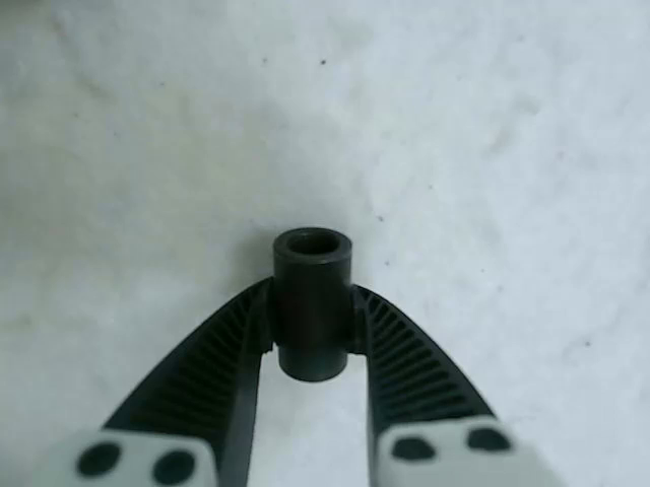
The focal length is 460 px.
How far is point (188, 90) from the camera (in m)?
0.11
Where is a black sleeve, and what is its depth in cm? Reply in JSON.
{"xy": [312, 294], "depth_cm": 11.0}
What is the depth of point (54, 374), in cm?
13.2
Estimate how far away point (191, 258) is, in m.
0.12
